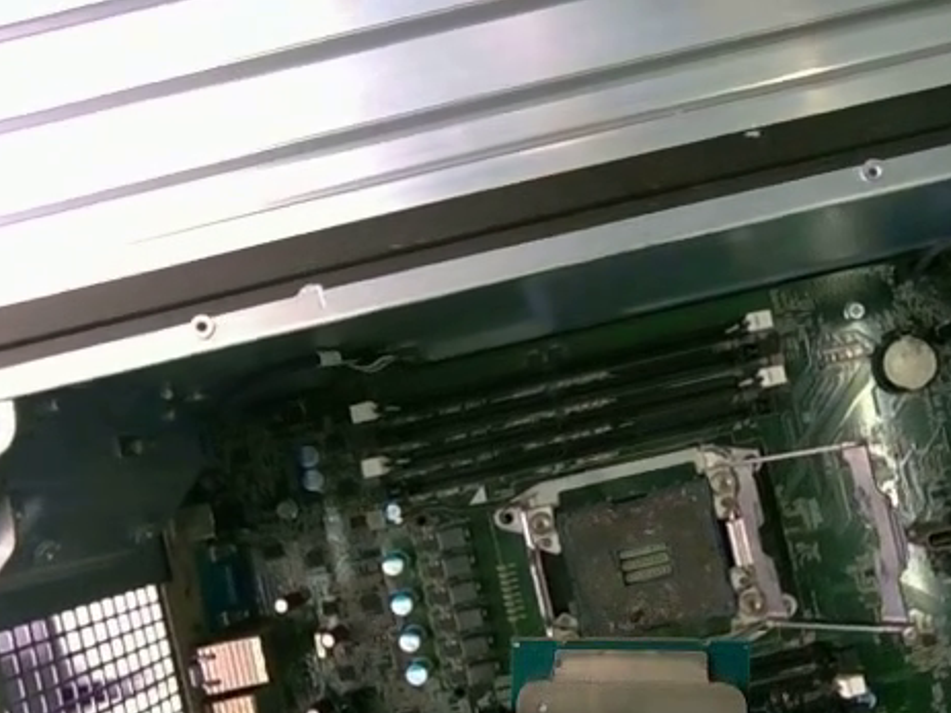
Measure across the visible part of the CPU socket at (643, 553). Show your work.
Physical size ≈ 8.7 cm
Edges: (535, 580), (763, 525)
Apparent size = sqrt((763 - 535)^2 + (580 - 525)^2) = 235 px
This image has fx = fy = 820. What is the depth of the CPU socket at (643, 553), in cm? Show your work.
Depth = focal length * physical size / apparent size = 820 * 8.7 / 235 = 30.4 cm
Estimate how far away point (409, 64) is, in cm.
33.9
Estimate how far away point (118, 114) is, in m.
0.337
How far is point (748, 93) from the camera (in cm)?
33.7
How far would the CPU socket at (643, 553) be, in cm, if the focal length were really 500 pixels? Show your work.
Depth = focal length * physical size / apparent size = 500 * 8.7 / 235 = 18.5 cm
